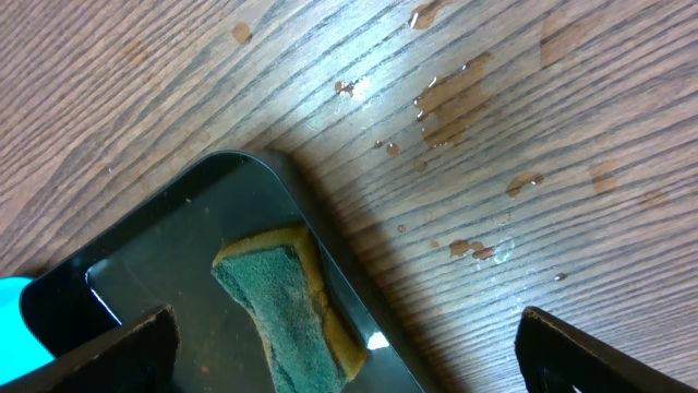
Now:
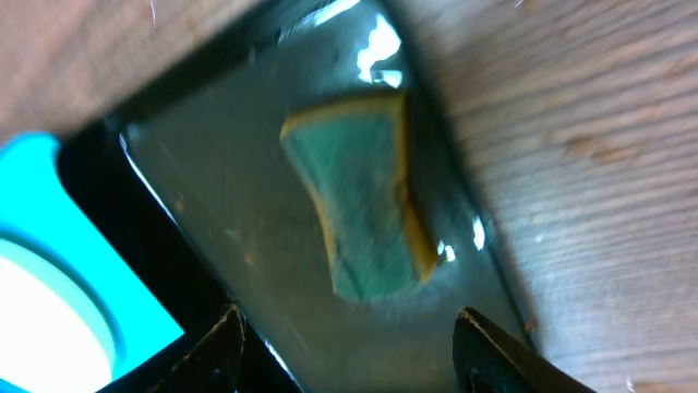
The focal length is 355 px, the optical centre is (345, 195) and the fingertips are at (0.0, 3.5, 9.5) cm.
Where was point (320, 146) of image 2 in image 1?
[243, 272]
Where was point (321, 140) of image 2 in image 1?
[243, 267]
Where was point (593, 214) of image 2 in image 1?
[490, 300]
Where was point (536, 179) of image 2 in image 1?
[434, 276]
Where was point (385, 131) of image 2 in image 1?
[291, 257]
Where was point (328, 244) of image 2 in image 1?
[266, 352]
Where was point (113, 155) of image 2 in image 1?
[78, 287]
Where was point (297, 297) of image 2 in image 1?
out of view
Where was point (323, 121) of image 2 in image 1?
[243, 252]
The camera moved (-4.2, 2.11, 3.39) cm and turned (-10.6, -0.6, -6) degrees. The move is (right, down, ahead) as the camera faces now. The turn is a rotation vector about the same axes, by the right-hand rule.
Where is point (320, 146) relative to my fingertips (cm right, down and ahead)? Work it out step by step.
In image 1: (243, 272)
Lens distortion: small
With the camera's turn undone = (243, 272) rotated by (10.6, 0.6, 6) degrees = (245, 195)
Disparity in x = 245 - 320 = -75 px
Pixels from centre = 245 - 345 = -100 px
Depth = (focal length * move right - pixels from centre * move ahead) / disparity = (355 * (-4.2) - (-100) * 3.39) / (-75) = (-1491 - (-339)) / (-75) = -1152 / (-75) = 15.4 cm
Right of the camera = (x - centre x) * depth / focal length = (320 - 345) * 15.4 / 355 = -1.1 cm
Down from the camera = (y - centre y) * depth / focal length = (146 - 195) * 15.4 / 355 = -2.1 cm
Offset = (right, down, depth) - fingertips = (-1.1, -2.1, 15.4) - (0.0, 3.5, 9.5) = (-1.1, -5.6, 5.9) cm
Would the fingertips close on that exact spot? no
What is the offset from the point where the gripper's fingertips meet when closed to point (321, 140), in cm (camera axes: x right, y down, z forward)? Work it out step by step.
In image 1: (243, 267)
Lens distortion: small
With the camera's turn undone = (243, 267) rotated by (10.6, 0.6, 6) degrees = (245, 190)
Disparity in x = 245 - 321 = -76 px
Pixels from centre = 245 - 345 = -100 px
Depth = (focal length * move right - pixels from centre * move ahead) / disparity = (355 * (-4.2) - (-100) * 3.39) / (-76) = (-1491 - (-339)) / (-76) = -1152 / (-76) = 15.2 cm
Right of the camera = (x - centre x) * depth / focal length = (321 - 345) * 15.2 / 355 = -1.0 cm
Down from the camera = (y - centre y) * depth / focal length = (140 - 195) * 15.2 / 355 = -2.4 cm
Offset = (right, down, depth) - fingertips = (-1.0, -2.4, 15.2) - (0.0, 3.5, 9.5) = (-1.0, -5.9, 5.7) cm
Would the fingertips close on that exact spot? no
